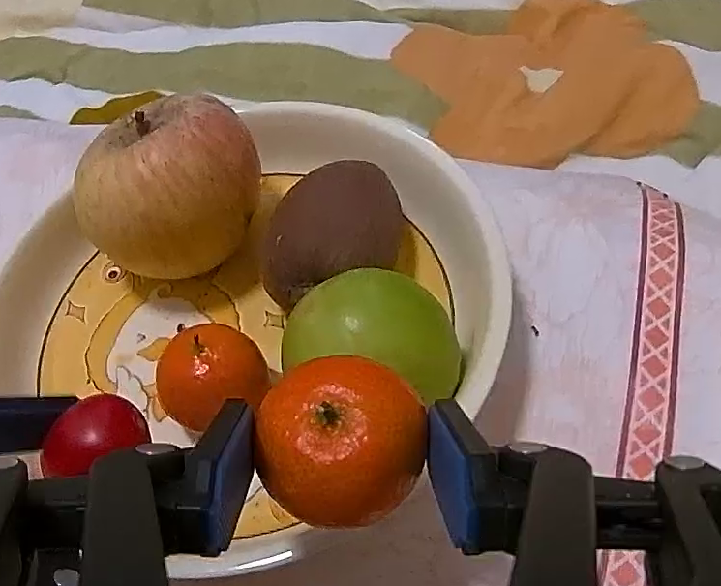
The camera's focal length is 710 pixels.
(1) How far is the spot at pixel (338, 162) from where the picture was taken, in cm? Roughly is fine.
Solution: 27 cm
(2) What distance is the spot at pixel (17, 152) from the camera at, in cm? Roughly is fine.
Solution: 37 cm
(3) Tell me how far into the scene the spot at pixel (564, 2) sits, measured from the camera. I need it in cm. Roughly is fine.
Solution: 65 cm
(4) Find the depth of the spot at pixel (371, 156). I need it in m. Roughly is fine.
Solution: 0.29 m
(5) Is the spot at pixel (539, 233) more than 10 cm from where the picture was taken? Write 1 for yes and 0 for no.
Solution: 1
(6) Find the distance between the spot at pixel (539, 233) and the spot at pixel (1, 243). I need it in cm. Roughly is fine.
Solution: 25 cm
